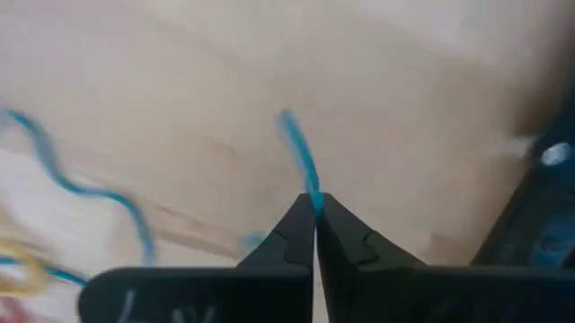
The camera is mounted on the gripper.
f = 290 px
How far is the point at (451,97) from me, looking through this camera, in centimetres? Approx. 15.5 centimetres
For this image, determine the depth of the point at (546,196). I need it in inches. Approx. 5.9 inches
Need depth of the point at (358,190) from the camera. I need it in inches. Approx. 6.5 inches
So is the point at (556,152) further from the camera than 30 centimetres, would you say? No
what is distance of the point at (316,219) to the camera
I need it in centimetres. Approx. 8.6 centimetres
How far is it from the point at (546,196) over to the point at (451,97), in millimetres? Approx. 71 millimetres
